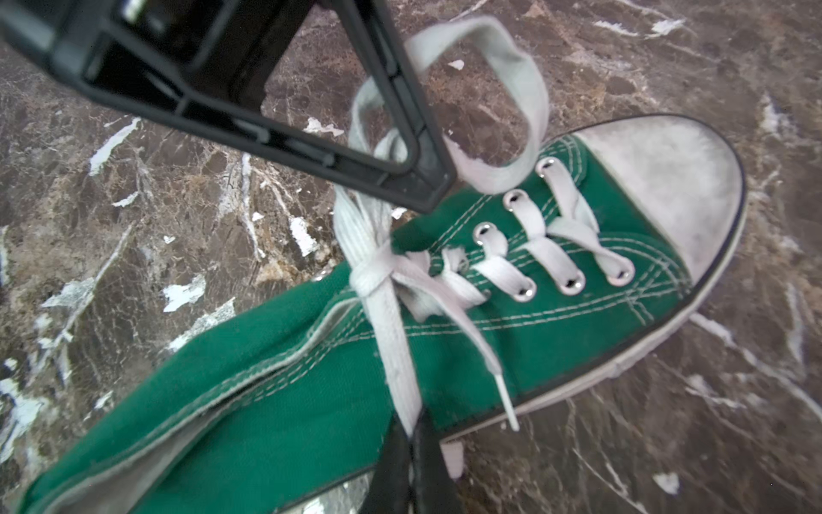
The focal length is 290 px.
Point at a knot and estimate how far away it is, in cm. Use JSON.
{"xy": [369, 273], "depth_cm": 8.5}
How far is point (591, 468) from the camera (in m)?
0.113
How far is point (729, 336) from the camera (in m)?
0.125
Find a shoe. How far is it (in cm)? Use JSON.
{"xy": [546, 277], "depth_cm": 10.6}
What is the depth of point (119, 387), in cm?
13.9
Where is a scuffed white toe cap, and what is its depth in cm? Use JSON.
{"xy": [666, 157], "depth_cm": 11.1}
